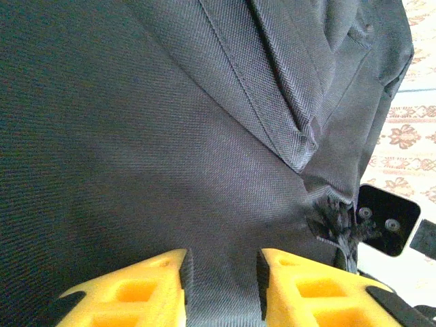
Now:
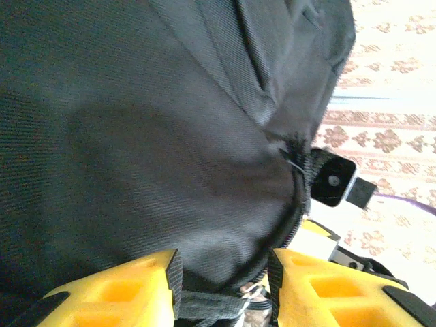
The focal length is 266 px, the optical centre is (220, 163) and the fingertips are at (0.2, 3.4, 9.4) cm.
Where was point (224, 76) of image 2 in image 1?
[255, 121]
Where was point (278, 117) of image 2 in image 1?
[320, 155]
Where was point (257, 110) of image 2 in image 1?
[293, 152]
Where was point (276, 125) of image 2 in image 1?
[318, 165]
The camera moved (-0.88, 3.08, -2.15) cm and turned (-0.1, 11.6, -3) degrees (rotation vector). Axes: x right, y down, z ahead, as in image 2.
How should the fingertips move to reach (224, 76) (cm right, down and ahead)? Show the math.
Match in image 1: (255, 121)
Lens distortion: small
Corrected for the turn = (255, 121) rotated by (0.1, -11.6, 3) degrees = (203, 121)
Disparity in y = 121 - 76 = 45 px
Pixels from centre = 121 - 163 = -42 px
Depth = (focal length * move down - pixels from centre * move ahead) / disparity = (266 * 3.08 - (-42) * (-2.15)) / 45 = (819.28 - 90.3) / 45 = 728.98 / 45 = 16.2 cm
Right of the camera = (x - centre x) * depth / focal length = (224 - 220) * 16.2 / 266 = 0.2 cm
Down from the camera = (y - centre y) * depth / focal length = (76 - 163) * 16.2 / 266 = -5.3 cm
From the fingertips = (right, down, depth) - fingertips = (0.2, -5.3, 16.2) - (0.2, 3.4, 9.4) = (0.0, -8.7, 6.8) cm
Between the fingers? no
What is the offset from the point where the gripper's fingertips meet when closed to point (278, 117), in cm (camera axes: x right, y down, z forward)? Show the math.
Match in image 1: (320, 155)
Lens distortion: small
Corrected for the turn = (320, 155) rotated by (0.1, -11.6, 3) degrees = (262, 159)
Disparity in y = 159 - 117 = 42 px
Pixels from centre = 159 - 163 = -4 px
Depth = (focal length * move down - pixels from centre * move ahead) / disparity = (266 * 3.08 - (-4) * (-2.15)) / 42 = (819.28 - 8.6) / 42 = 810.68 / 42 = 19.3 cm
Right of the camera = (x - centre x) * depth / focal length = (278 - 220) * 19.3 / 266 = 4.2 cm
Down from the camera = (y - centre y) * depth / focal length = (117 - 163) * 19.3 / 266 = -3.3 cm
From the fingertips = (right, down, depth) - fingertips = (4.2, -3.3, 19.3) - (0.2, 3.4, 9.4) = (4.0, -6.7, 9.9) cm
Between the fingers? no
